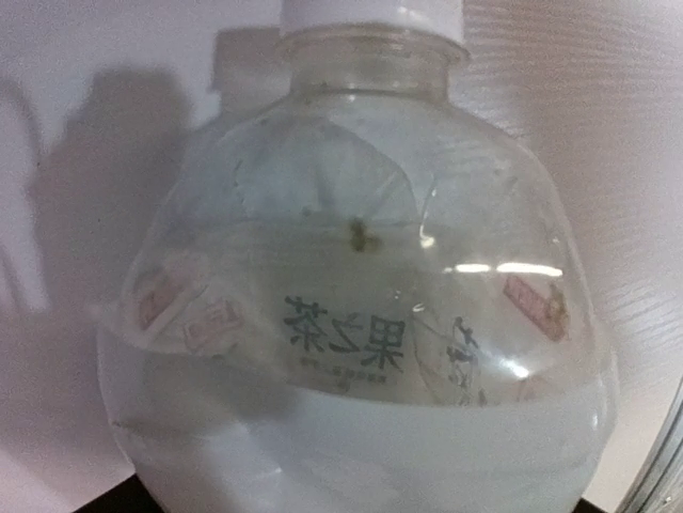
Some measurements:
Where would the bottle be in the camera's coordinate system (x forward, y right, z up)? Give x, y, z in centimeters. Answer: (11.3, 0.4, -2.4)
